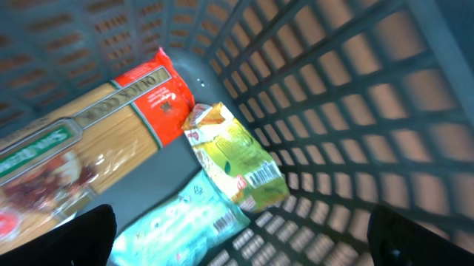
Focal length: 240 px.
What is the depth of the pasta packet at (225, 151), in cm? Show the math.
Real span ≈ 13.3 cm
Edge pixels: (191, 114), (274, 203)
Span in pixels = √((274 - 191)² + (203 - 114)²) = 122 px
Distance = focal length · real span / span in pixels = 240 · 13.3 / 122 = 26.2 cm
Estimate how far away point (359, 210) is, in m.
0.203
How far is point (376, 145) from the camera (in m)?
0.180
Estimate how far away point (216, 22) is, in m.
0.231
